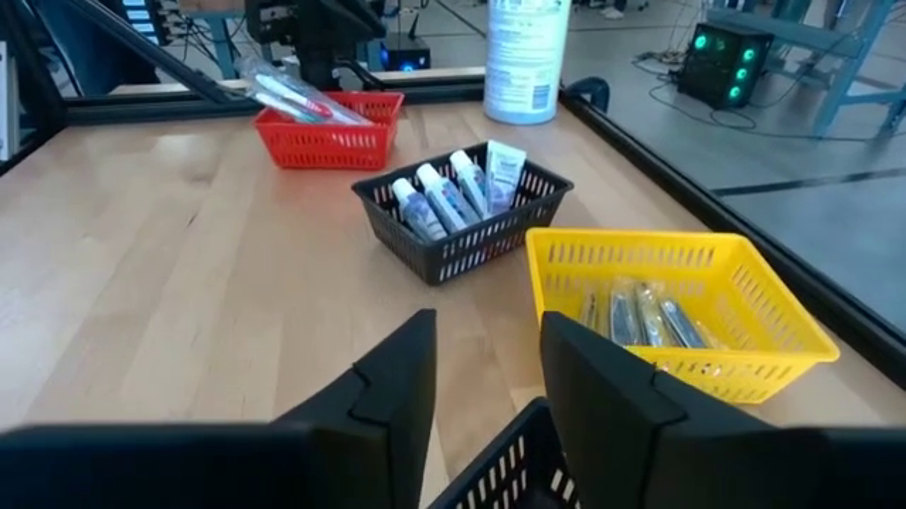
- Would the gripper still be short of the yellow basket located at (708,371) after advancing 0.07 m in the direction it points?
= yes
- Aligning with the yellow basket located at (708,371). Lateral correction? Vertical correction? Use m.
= right: 0.127, down: 0.090
